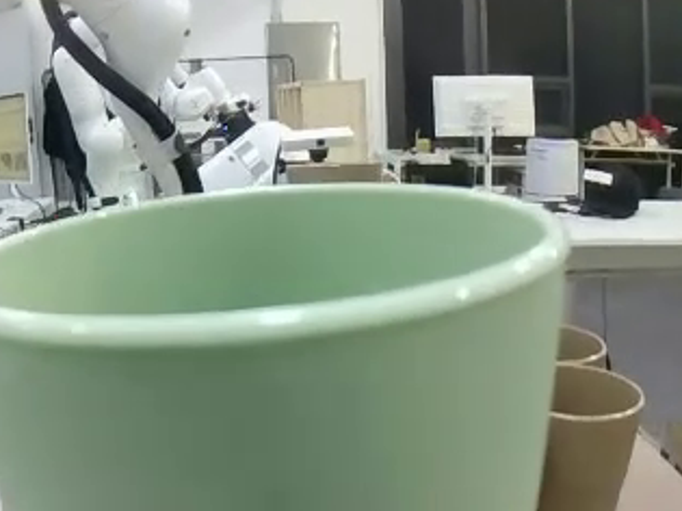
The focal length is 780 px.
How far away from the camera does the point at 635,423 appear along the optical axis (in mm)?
418

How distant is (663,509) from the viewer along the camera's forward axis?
59.6 cm

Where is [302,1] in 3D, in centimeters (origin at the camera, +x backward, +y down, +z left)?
(-608.9, -207.6, 27.1)

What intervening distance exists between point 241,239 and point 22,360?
0.203 feet

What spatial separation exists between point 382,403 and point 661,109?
24.502 ft

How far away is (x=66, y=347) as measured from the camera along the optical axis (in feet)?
0.193

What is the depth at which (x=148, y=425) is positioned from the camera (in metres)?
0.059

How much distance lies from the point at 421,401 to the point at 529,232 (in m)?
0.036

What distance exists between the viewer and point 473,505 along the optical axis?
71 mm

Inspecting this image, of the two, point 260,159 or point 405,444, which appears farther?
point 260,159

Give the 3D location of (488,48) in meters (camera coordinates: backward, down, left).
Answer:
(-6.523, -1.800, -1.303)

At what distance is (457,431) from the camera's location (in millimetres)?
66

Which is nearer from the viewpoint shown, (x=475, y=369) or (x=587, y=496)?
(x=475, y=369)

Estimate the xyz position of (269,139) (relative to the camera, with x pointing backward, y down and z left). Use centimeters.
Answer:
(-93.5, -14.2, 8.5)

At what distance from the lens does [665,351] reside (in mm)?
3360

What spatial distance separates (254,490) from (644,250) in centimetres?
190.5

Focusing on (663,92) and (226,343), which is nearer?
(226,343)

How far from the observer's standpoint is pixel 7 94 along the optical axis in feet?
10.176

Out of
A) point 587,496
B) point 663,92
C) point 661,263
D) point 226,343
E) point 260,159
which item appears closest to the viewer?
point 226,343

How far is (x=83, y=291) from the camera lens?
0.349 feet

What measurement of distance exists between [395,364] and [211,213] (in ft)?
0.213

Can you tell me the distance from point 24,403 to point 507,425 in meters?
0.045

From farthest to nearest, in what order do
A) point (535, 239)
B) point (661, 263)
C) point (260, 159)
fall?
point (661, 263) → point (260, 159) → point (535, 239)
